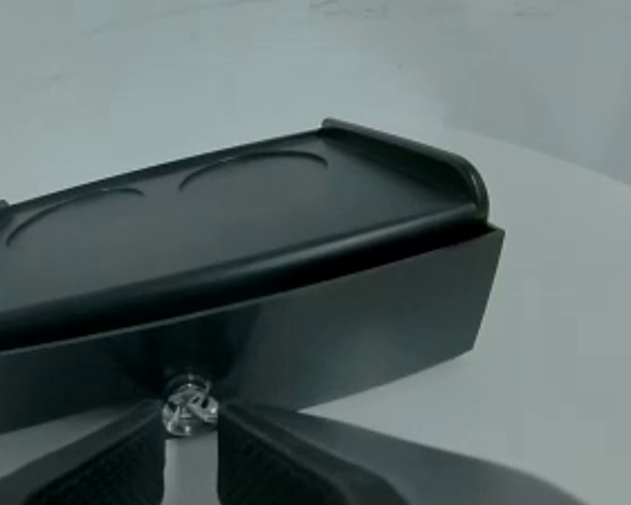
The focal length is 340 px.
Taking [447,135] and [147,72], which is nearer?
[147,72]

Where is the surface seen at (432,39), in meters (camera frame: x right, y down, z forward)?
(0.179, -0.287, 0.446)

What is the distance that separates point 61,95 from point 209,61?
177mm

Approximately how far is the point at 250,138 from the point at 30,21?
296 millimetres

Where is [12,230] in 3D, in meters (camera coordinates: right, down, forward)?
(-0.156, -0.011, 0.129)

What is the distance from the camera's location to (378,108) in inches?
18.05

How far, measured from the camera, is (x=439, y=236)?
0.134 meters

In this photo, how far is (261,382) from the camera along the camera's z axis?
12.2 cm

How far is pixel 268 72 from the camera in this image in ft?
1.236

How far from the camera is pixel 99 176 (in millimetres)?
342

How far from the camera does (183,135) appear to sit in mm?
366

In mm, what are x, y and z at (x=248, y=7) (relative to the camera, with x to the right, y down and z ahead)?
(-58, -278, 332)

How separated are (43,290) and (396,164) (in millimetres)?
160

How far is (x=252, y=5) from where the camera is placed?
0.333m

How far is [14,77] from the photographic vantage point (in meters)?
0.246

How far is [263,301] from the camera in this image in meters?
0.112

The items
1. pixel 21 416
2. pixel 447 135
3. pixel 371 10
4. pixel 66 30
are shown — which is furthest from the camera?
pixel 447 135

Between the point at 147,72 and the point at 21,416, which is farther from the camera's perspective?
the point at 147,72

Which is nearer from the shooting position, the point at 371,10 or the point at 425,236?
the point at 425,236

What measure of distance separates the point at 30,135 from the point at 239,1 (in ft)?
0.961

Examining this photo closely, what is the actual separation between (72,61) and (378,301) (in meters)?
0.386

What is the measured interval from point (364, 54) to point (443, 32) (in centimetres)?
13.7

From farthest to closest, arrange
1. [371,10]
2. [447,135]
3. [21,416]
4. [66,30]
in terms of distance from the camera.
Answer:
[447,135] → [371,10] → [66,30] → [21,416]
